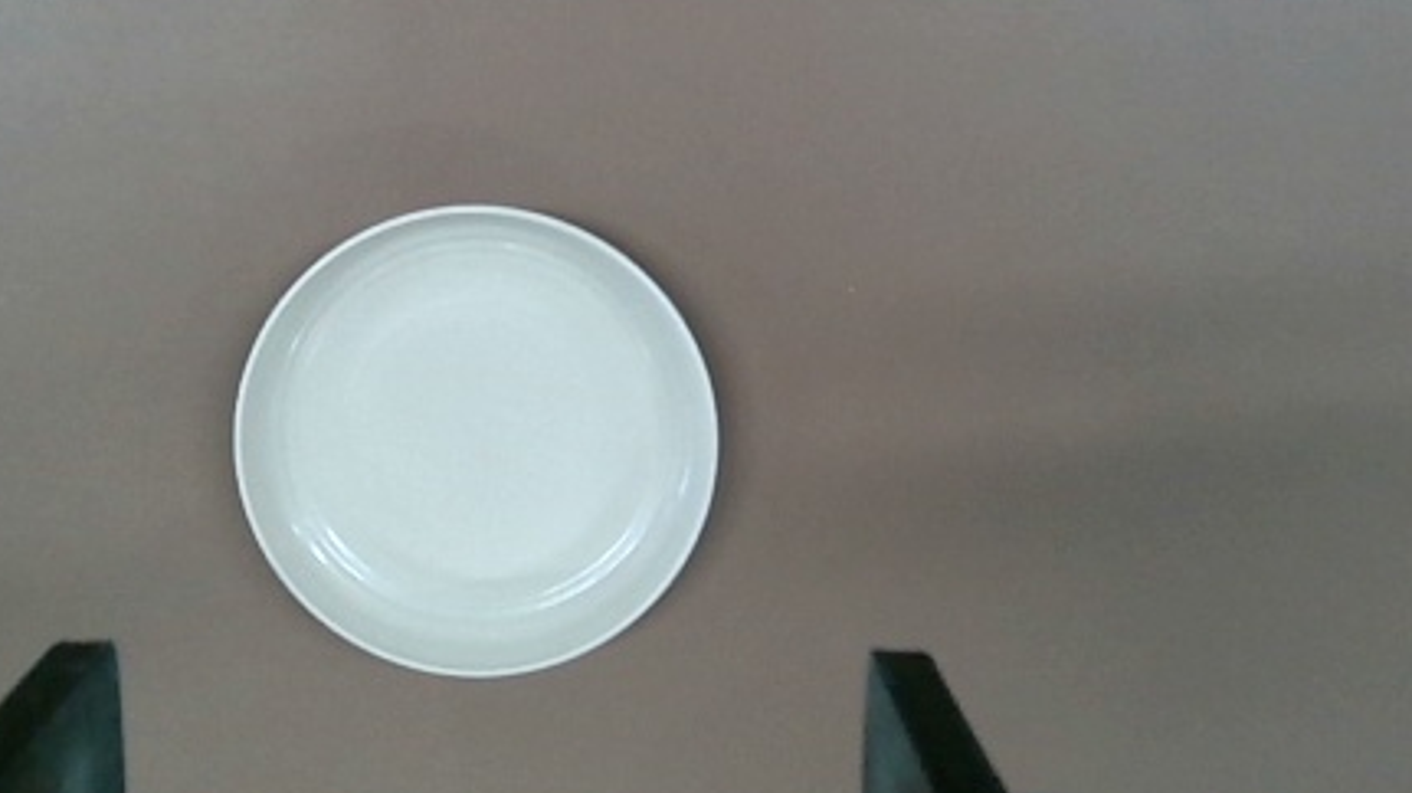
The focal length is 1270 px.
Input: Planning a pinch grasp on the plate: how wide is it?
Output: Approx. 7.8 inches
